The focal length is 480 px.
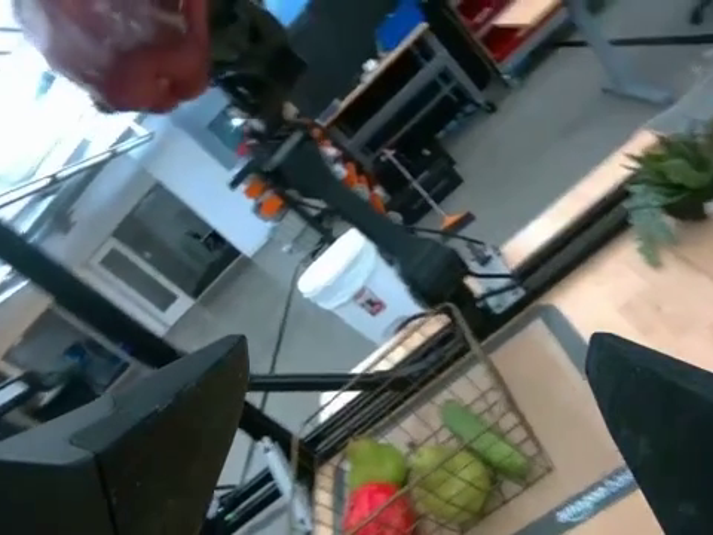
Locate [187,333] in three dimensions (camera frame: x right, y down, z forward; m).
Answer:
(-1.866, 0.734, 5.360)

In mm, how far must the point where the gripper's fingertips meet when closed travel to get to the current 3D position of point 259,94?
396

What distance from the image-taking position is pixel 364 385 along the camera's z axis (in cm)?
72.2

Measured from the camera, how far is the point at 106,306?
0.658 meters

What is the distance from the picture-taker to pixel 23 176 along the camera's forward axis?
4.153m

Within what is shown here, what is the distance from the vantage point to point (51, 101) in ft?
12.925

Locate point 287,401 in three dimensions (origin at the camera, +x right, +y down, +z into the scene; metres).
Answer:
(-0.444, 0.868, 3.103)

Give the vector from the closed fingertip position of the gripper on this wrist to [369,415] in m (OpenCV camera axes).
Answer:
(0.007, 0.213, 0.643)

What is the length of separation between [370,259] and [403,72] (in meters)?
2.267

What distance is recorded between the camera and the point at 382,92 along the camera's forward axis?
399.4 cm

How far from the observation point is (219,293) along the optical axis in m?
5.612

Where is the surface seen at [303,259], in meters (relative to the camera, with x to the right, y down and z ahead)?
(-0.306, -0.047, 2.822)

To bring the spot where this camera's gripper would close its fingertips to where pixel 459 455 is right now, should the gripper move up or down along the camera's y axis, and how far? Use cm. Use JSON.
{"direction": "down", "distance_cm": 18.3}

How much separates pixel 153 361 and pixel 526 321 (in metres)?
0.525

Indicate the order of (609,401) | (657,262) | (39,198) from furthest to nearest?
(39,198)
(657,262)
(609,401)

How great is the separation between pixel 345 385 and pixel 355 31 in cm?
391.3

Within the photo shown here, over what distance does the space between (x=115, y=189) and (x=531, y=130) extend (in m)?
3.923

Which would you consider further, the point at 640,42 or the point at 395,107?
the point at 395,107

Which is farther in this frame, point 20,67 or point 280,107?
point 20,67

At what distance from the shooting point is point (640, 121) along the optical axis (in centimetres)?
233.6

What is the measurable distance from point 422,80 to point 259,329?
2.636m

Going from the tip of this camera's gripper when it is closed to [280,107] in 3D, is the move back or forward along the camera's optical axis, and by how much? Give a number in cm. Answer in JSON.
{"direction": "forward", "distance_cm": 35.4}

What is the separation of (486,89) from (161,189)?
10.948 ft

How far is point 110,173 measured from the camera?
4776 mm

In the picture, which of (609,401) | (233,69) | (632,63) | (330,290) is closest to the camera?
(609,401)

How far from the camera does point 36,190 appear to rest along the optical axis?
161.77 inches

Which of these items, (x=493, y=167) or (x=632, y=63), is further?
(x=493, y=167)
